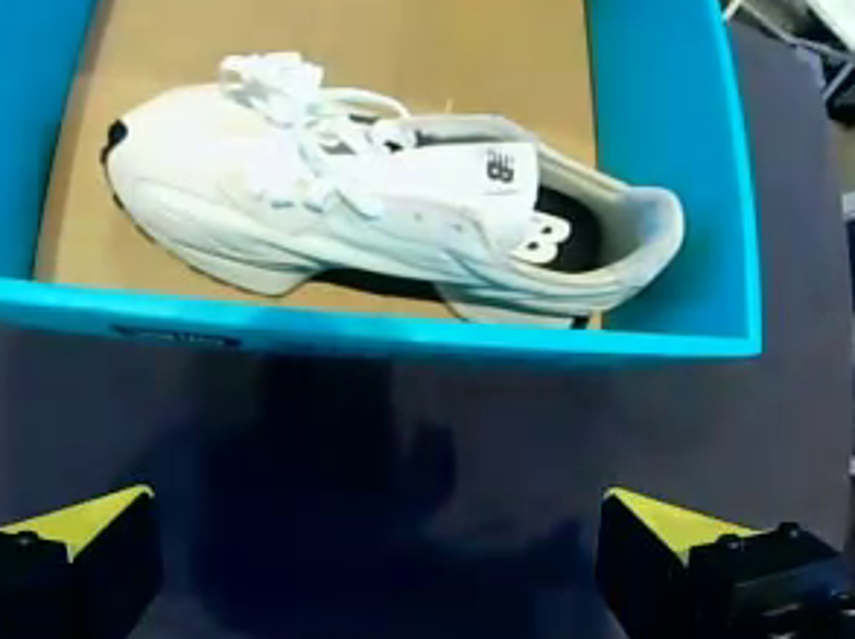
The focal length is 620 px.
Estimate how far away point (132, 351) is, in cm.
32.2
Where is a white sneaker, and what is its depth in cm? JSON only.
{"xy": [272, 179], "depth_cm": 27.1}
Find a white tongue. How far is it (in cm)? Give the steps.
Position in the image: (488, 179)
Edges: (409, 198), (535, 198)
Apparent size = 535 − 409 = 126 px
Real size ≈ 5.3 cm
Distance = focal length × real size ÷ apparent size = 620 × 5.3 ÷ 126 = 26.1 cm
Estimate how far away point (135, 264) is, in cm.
32.8
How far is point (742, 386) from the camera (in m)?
0.415
